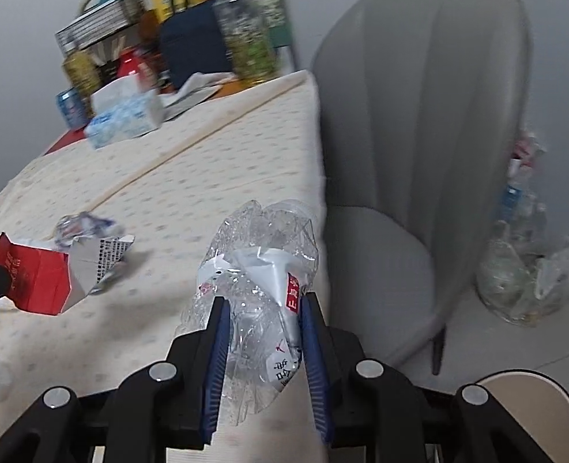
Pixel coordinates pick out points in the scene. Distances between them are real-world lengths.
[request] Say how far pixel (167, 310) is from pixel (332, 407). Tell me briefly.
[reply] Roughly 22 centimeters.
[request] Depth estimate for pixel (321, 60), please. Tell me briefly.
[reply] Approximately 64 centimeters.
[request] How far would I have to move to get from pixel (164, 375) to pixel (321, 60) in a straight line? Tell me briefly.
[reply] Somewhere around 69 centimeters.
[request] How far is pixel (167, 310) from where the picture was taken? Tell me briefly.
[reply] Roughly 26 centimeters.
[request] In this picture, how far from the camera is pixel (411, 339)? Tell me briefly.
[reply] 50 centimeters, roughly.
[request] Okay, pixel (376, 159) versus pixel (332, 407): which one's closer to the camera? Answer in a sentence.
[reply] The closer one is pixel (332, 407).
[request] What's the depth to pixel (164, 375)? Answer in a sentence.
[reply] It's about 7 centimeters away.
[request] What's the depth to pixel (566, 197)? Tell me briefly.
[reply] Looks like 78 centimeters.
